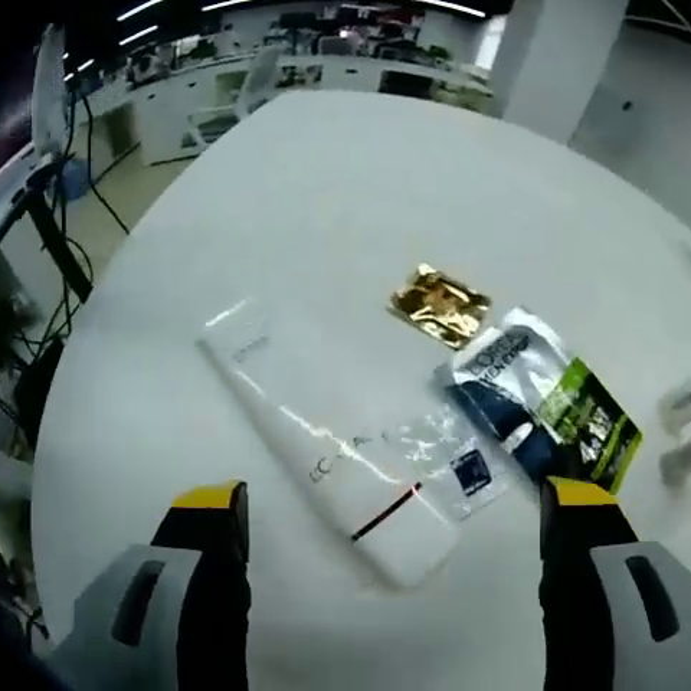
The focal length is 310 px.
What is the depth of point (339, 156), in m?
0.34
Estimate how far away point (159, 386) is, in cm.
15.4
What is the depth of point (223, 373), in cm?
16.7
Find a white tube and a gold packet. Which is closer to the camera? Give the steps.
White tube: at (300, 406), depth ≈ 16.5 cm
Gold packet: at (436, 303), depth ≈ 22.1 cm
Comparison: 16.5 < 22.1
Closer: white tube
